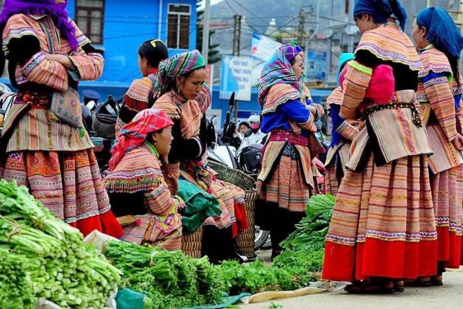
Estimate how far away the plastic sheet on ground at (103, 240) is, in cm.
885.3
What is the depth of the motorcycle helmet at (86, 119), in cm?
1566.2
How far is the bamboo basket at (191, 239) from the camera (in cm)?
1234.6
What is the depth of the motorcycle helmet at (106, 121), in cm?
1503.2
